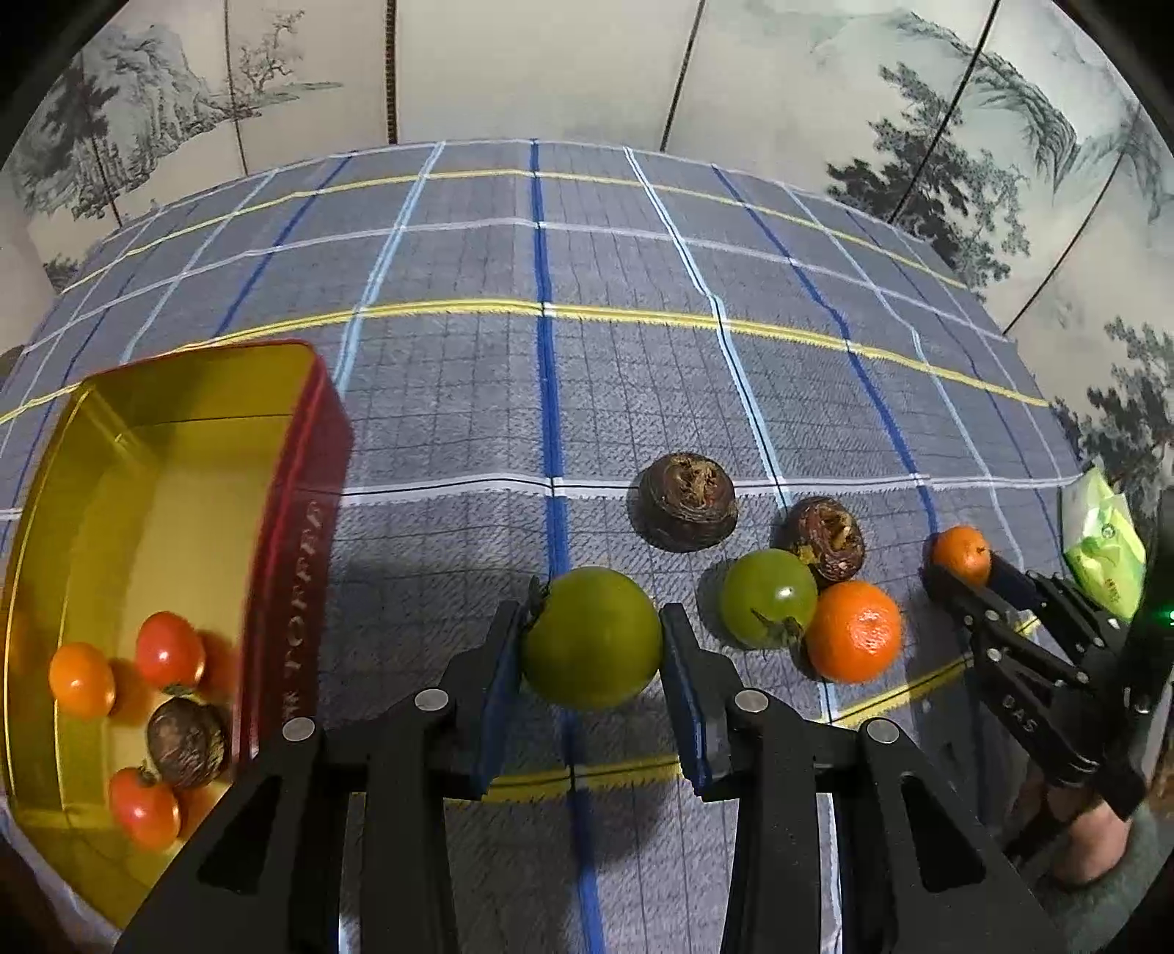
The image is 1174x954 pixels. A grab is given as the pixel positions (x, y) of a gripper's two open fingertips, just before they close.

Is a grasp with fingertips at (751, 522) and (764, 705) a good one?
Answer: Yes

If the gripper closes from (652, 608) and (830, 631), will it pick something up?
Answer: No

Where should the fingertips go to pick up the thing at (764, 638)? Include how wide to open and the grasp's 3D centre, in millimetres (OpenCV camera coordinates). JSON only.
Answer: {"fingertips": [[715, 544], [785, 675]], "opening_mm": 58, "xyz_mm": [61, 42, 157]}

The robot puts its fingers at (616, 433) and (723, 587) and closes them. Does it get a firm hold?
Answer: No

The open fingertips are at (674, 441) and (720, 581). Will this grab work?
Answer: No

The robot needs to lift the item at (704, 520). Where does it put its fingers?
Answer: [[605, 509], [751, 521]]

